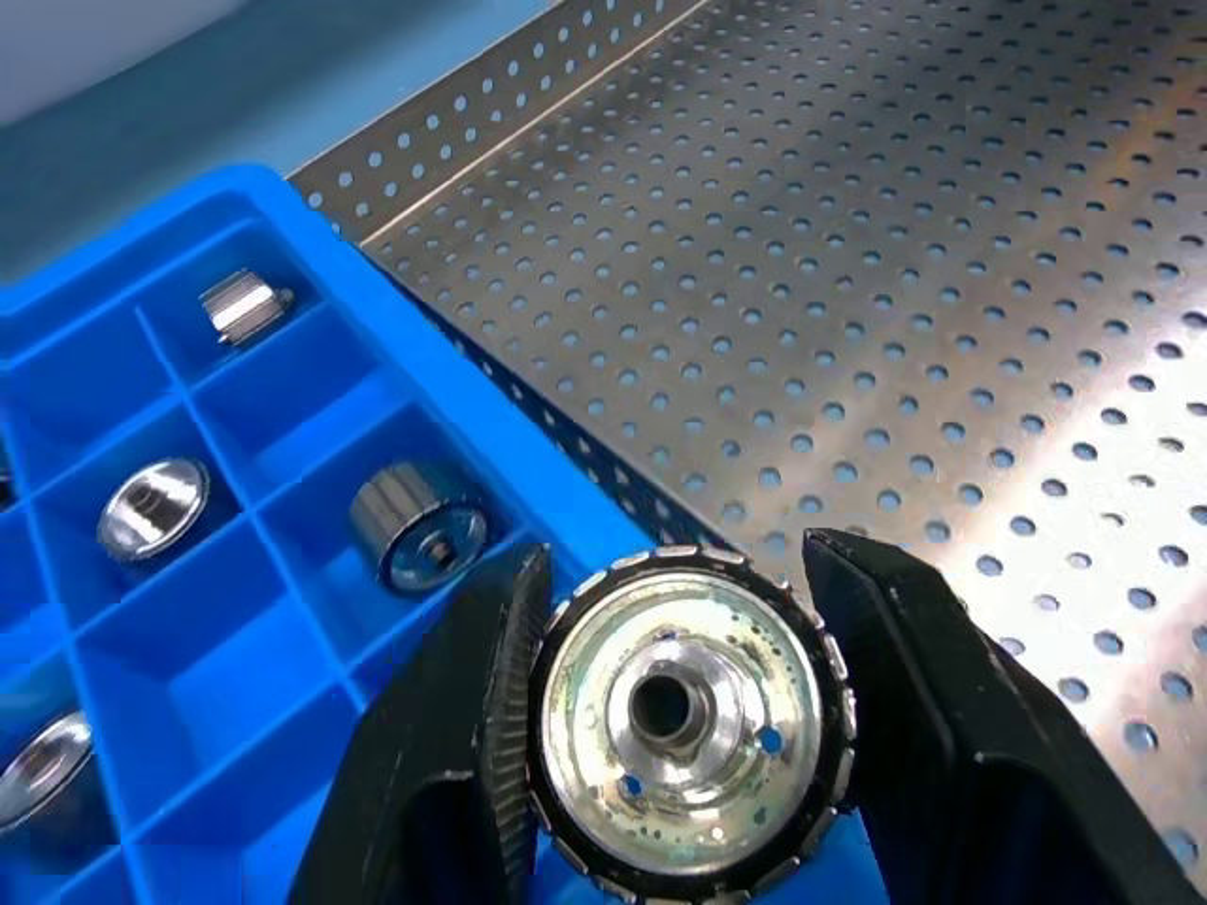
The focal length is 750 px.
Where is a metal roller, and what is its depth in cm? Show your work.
Pixel: (679, 707)
Endpoints: (532, 724), (851, 724)
Span in pixels = 851 - 532 = 319 px
True span ≈ 3.4 cm
Depth = focal length · true span / span in pixels = 750 · 3.4 / 319 = 8.0 cm
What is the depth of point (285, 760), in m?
0.169
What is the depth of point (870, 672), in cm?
8.1
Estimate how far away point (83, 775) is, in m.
0.172
